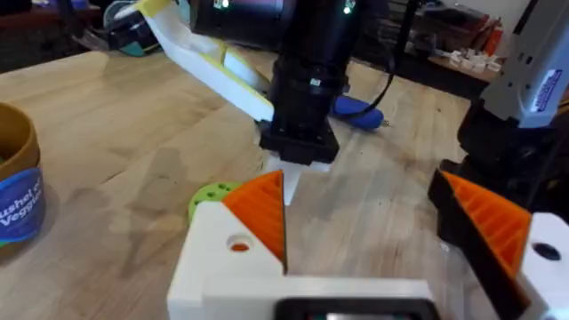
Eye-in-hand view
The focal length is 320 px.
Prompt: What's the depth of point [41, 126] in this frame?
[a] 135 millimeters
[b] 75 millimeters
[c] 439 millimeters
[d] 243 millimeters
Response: c

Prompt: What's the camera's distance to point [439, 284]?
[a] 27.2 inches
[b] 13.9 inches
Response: b

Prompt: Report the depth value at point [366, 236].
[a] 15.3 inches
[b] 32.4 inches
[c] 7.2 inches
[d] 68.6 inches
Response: a

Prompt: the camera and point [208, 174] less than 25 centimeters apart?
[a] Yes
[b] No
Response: b

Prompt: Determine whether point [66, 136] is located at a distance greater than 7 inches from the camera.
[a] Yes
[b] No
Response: a

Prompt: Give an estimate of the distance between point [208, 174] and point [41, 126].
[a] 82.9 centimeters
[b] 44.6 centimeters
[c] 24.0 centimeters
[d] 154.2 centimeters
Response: c

